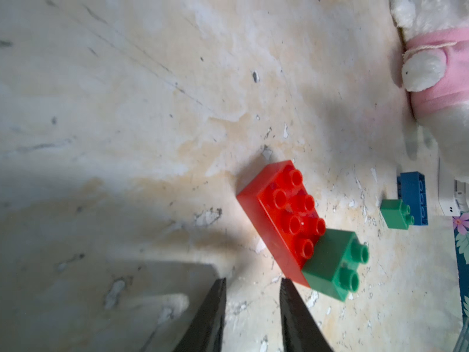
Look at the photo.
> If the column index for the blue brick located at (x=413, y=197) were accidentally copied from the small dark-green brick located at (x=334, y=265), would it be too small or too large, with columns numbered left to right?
Too small
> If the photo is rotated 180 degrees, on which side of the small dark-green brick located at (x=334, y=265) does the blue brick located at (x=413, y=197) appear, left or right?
Left
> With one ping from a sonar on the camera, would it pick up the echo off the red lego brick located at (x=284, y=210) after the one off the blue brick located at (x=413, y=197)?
No
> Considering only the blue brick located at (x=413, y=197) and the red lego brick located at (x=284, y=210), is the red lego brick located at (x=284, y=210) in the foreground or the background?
The foreground
